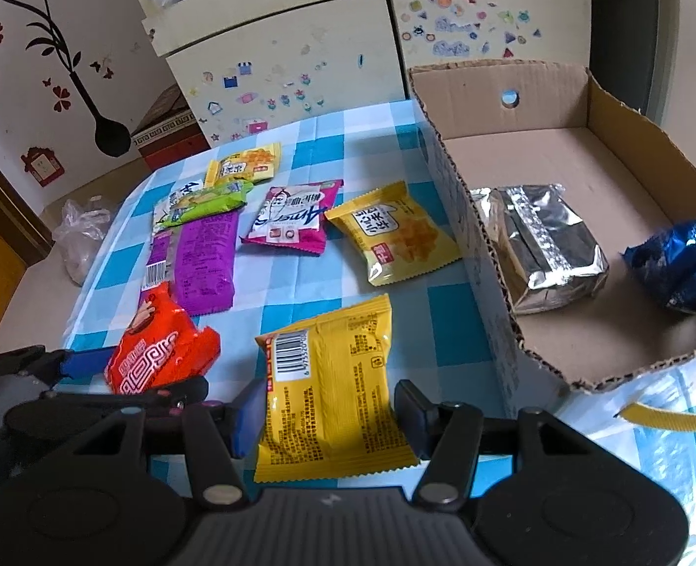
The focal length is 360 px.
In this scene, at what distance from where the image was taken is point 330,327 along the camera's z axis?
0.15 meters

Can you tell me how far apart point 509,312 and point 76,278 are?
40.22 inches

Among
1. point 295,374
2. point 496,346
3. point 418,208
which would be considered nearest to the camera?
point 295,374

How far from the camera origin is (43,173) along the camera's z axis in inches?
35.36

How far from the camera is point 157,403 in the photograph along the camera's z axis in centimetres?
15.6

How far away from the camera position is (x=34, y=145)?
0.81 m

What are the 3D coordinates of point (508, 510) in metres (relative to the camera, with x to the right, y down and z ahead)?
(0.027, 0.037, 0.048)

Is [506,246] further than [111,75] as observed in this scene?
No

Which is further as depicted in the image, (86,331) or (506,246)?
(86,331)

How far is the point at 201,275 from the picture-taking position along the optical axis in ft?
0.86

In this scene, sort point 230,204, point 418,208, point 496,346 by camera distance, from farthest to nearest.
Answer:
point 230,204 > point 418,208 > point 496,346

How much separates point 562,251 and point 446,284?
8.0cm

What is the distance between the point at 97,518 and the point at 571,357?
0.21 meters

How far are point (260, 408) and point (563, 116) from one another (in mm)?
369

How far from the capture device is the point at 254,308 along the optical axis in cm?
25.4

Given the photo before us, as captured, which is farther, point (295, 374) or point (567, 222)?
point (567, 222)

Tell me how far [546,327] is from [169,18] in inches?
18.40

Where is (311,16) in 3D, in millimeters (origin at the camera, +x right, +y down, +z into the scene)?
(-36, -295, 325)

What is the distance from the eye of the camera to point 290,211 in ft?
0.97

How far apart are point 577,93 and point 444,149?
0.21m

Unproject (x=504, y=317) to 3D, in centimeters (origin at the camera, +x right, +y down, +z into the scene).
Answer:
(6.8, 1.4, 14.8)

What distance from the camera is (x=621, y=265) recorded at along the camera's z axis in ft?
0.65

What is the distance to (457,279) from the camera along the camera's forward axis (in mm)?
234
